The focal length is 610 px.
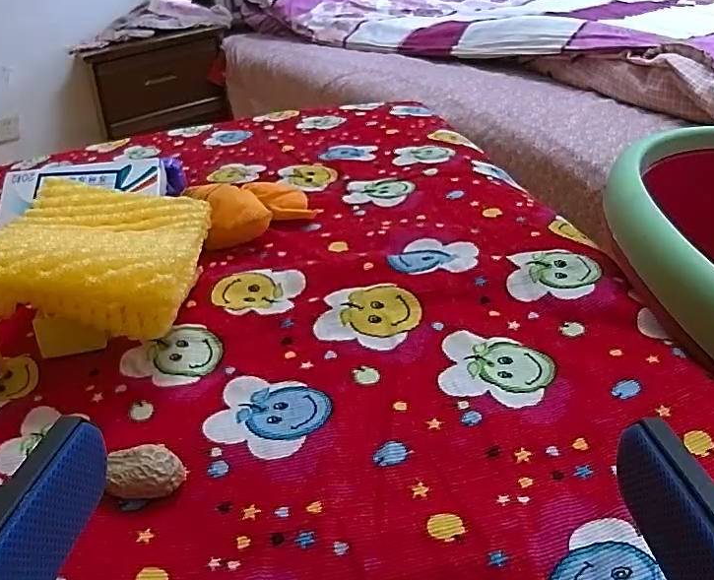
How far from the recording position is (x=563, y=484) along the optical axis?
14.3 centimetres

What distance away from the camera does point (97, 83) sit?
5.328 feet

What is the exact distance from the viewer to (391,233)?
0.274 metres

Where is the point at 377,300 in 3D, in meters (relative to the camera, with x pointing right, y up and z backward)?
(0.008, -0.004, -0.224)

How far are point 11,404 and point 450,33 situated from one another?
116.9cm

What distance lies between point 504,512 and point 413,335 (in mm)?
81

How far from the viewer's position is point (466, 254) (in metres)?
0.250

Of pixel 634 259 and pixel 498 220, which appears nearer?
pixel 634 259

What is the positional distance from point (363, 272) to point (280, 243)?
0.054 metres

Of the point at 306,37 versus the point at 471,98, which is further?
the point at 306,37

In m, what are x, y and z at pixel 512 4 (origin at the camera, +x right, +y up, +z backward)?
(0.478, 0.870, -1.680)

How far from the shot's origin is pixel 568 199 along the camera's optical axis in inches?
27.51

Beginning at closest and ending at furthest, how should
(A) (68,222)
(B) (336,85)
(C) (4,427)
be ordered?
(C) (4,427)
(A) (68,222)
(B) (336,85)

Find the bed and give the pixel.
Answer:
[538, 15]

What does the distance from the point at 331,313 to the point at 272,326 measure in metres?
0.022

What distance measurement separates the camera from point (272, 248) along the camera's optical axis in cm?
27.7

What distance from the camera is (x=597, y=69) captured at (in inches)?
33.31

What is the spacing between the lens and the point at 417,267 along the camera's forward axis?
9.46 inches
